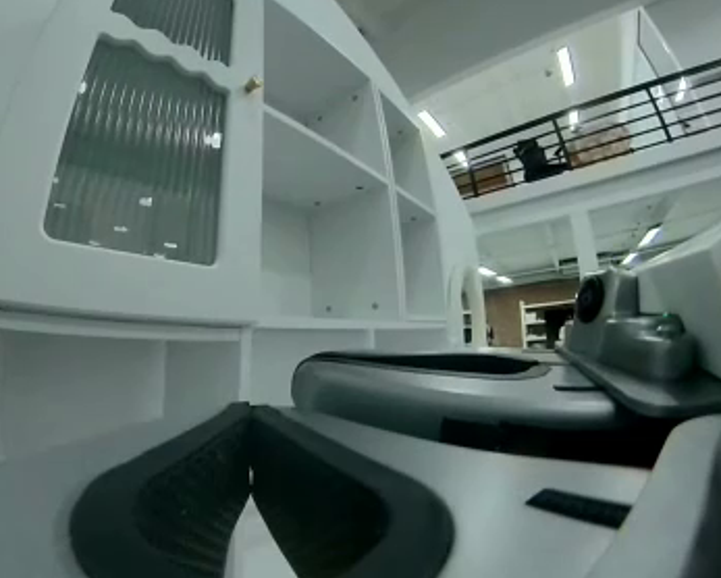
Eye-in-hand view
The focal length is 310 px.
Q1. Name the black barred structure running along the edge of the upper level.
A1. A metal railing

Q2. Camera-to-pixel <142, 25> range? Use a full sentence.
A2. From the look of it, pixel <142, 25> is 23.5 centimeters from the camera.

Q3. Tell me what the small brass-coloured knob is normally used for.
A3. Pulling the cabinet door open

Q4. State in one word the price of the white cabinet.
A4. Unknown

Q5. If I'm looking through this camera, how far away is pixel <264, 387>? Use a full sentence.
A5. Pixel <264, 387> sits 65.0 centimeters from the camera.

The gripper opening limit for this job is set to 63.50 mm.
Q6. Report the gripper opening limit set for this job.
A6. The gripper opening limit is 63.50 mm.

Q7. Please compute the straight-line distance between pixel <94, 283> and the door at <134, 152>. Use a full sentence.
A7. The distance of pixel <94, 283> from the door at <134, 152> is about 14.4 centimeters.

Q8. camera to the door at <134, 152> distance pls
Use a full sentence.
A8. Looking through the camera, the door at <134, 152> is about 23.9 centimeters away.

